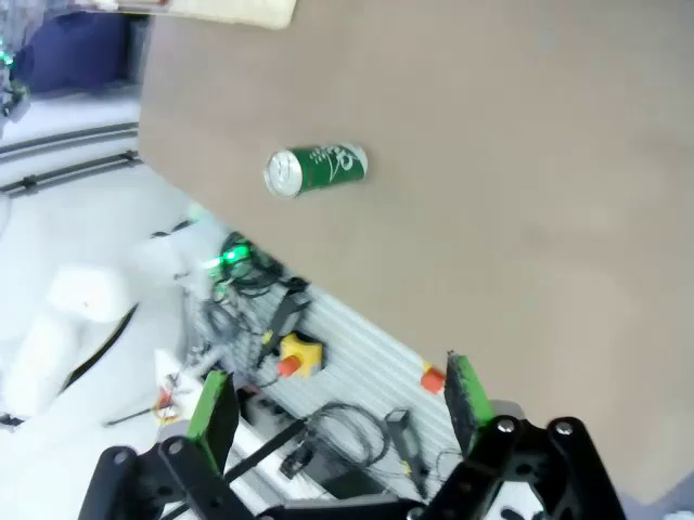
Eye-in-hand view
Prompt: The can seen at (297, 170): how wide? Use millimetres. Tell me briefly.
Response: That'd be about 47 mm.

